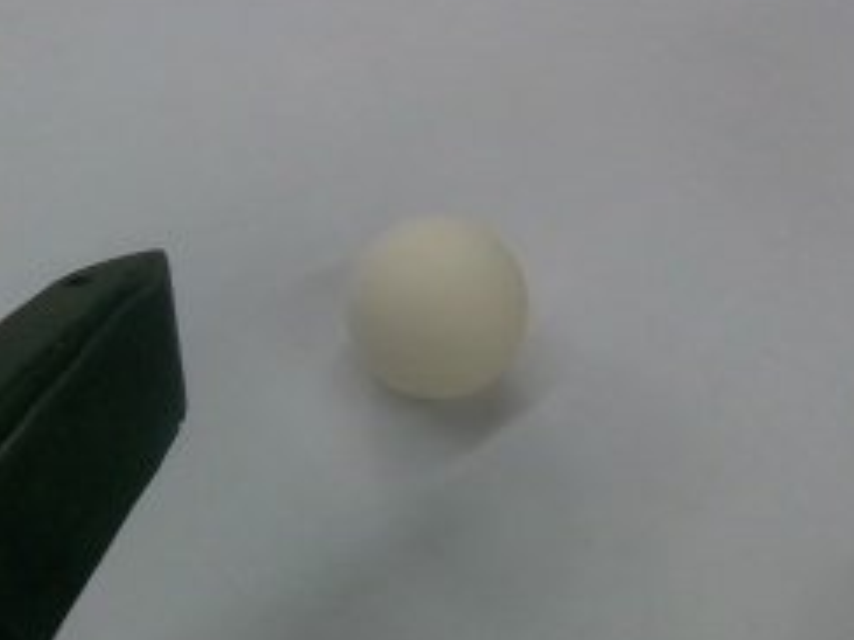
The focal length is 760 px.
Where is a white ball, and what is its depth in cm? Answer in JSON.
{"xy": [442, 302], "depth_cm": 15.3}
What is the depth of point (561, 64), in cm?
28.8
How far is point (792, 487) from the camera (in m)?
0.173
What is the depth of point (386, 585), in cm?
14.4
